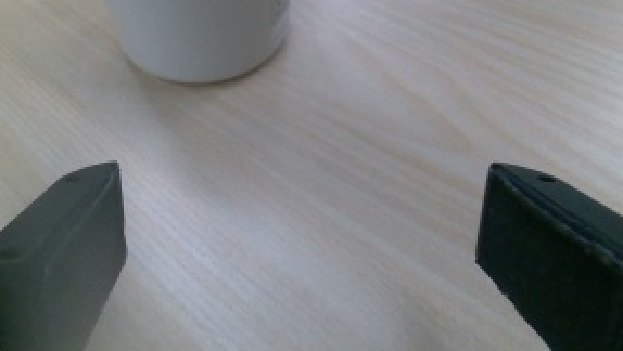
How much more distant from the viewpoint is point <493, 193> than point <24, 252>? Answer: 3.3 cm.
What's the range from the camera to point <333, 107>? Answer: 17.4 cm.
How far away does point <159, 131> sit from the point where this was shot? Answer: 16.4 cm.
Is point <602, 336> farther from the camera than point <313, 183>, or is it the other way around? Answer: Point <313, 183>.
